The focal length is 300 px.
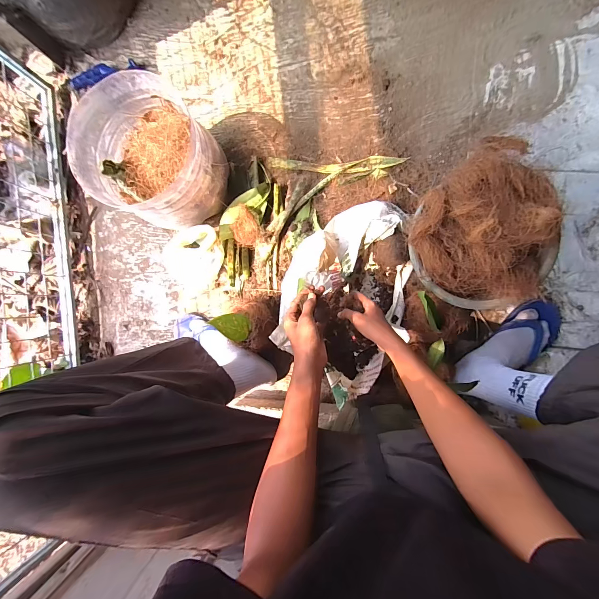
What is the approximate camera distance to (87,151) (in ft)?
1.906

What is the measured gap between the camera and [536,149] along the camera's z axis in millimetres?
683

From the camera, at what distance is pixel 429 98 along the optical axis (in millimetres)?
708

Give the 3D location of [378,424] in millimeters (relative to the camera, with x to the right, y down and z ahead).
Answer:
(148, 234, 558)

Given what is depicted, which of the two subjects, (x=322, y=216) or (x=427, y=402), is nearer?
(x=427, y=402)

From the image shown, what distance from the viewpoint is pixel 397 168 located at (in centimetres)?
70.1

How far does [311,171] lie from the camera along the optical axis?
29.16 inches

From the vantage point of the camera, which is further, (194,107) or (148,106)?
(194,107)

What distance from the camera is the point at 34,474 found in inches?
10.43

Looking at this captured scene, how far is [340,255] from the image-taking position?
27.64 inches

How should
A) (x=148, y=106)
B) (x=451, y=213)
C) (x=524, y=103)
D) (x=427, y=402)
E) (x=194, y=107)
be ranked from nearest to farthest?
(x=427, y=402), (x=451, y=213), (x=148, y=106), (x=524, y=103), (x=194, y=107)

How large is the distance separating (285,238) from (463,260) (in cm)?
39.8

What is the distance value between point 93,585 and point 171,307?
0.600 m

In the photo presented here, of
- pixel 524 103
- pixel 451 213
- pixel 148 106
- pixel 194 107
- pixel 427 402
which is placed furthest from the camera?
pixel 194 107

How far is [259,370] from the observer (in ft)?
2.136

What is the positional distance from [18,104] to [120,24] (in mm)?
341

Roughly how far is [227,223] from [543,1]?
87.9 cm

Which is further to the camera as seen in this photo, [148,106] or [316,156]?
[316,156]

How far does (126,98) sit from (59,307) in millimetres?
521

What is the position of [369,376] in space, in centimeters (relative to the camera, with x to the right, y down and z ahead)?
(15.9, 17.4, 67.9)

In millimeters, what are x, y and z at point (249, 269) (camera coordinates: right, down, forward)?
(-125, -75, 750)

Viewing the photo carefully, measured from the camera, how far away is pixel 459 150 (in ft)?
2.281

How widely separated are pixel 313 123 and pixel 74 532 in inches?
33.19
